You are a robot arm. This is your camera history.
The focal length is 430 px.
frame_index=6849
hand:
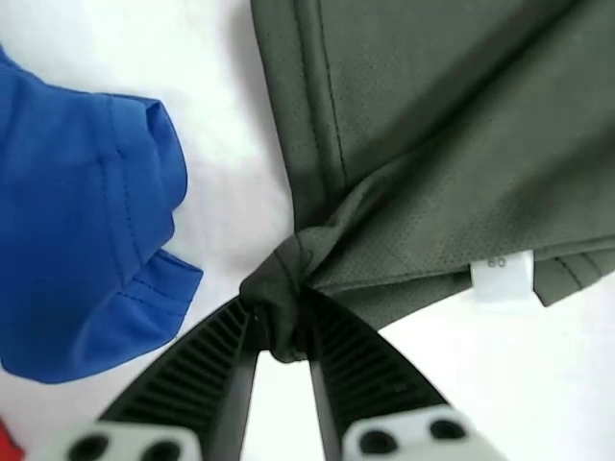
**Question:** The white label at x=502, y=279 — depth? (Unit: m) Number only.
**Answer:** 0.129

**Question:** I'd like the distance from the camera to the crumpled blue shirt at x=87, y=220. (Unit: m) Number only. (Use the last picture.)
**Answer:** 0.122

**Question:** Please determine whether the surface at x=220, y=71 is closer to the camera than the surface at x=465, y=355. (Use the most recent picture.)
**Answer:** Yes.

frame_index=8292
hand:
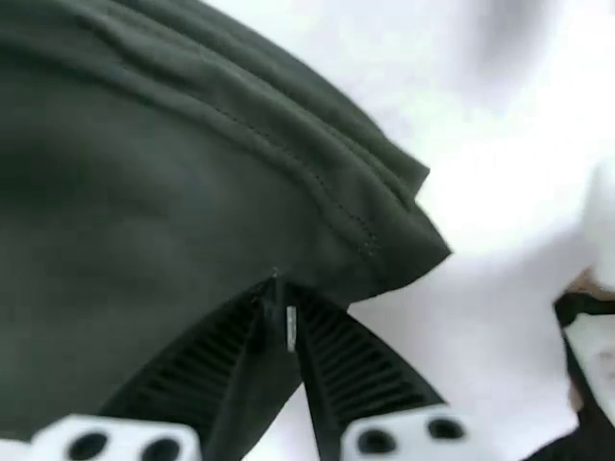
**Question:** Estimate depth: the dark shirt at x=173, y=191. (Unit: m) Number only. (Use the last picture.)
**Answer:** 0.129

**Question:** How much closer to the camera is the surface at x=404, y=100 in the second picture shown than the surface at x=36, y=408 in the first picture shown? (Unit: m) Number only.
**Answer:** 0.050

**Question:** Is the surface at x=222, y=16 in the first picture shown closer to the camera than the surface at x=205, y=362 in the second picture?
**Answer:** No.

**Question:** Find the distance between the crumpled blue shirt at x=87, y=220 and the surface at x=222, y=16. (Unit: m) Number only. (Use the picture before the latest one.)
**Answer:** 0.069

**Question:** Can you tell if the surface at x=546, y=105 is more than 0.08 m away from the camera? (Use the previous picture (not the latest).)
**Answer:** Yes.

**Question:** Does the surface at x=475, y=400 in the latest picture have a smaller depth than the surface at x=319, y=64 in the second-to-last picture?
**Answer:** No.

